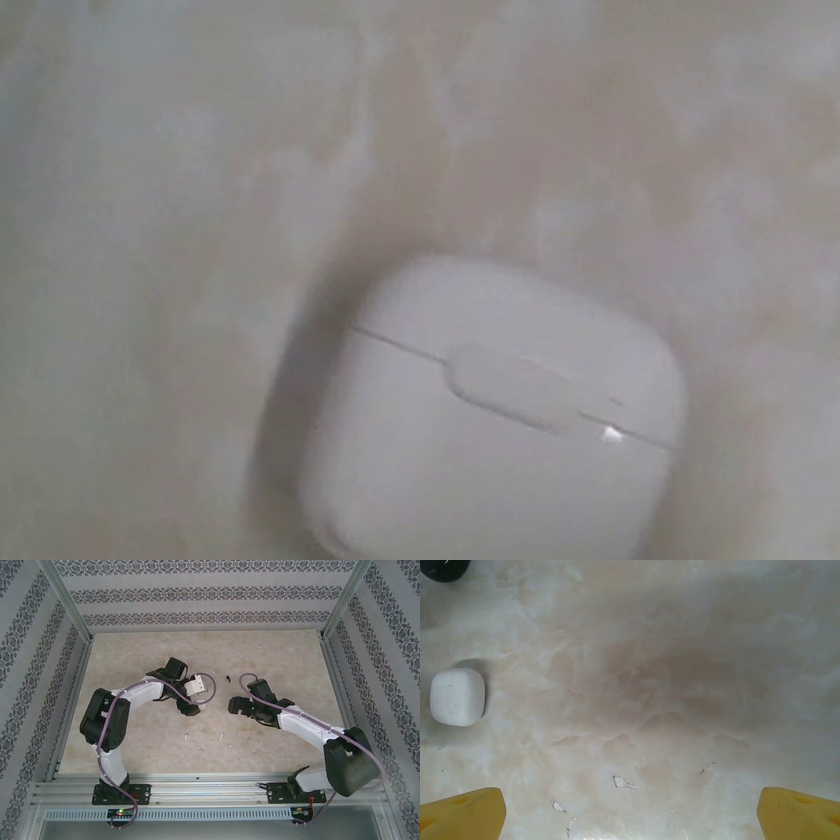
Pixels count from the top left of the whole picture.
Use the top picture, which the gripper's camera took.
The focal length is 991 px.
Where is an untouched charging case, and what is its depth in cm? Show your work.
Pixel: (495, 443)
Edge pixels: (329, 380), (656, 508)
Size in the image = sqrt((656 - 329)^2 + (508 - 380)^2) = 351 px
Real size: about 4.5 cm
Depth = focal length * real size / size in the image = 991 * 4.5 / 351 = 12.7 cm
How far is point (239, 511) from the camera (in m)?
0.141
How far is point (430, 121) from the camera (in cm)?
14.8
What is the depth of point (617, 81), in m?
0.149
